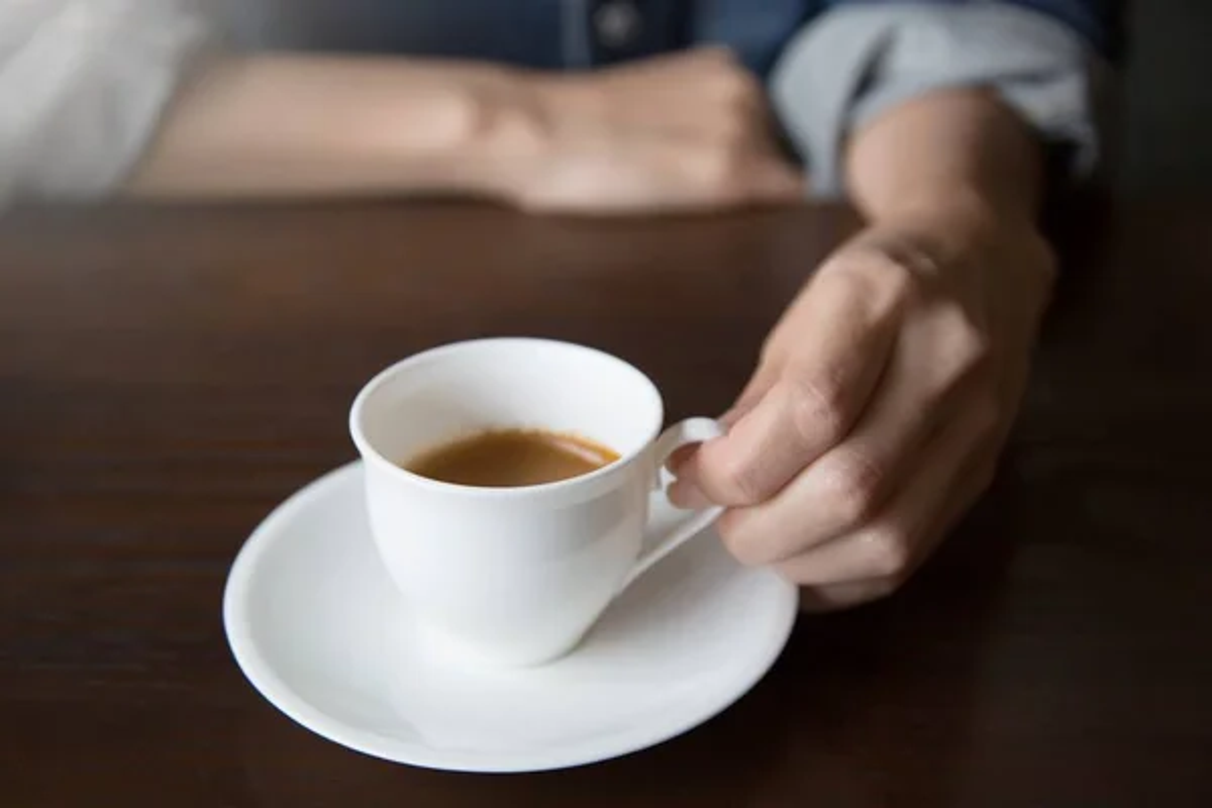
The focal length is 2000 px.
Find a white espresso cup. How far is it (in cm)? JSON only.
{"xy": [532, 530], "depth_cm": 45.9}
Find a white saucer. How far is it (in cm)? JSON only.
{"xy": [483, 714], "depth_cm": 46.6}
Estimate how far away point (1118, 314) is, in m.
0.654
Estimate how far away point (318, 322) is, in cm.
66.0
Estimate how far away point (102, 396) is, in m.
0.609
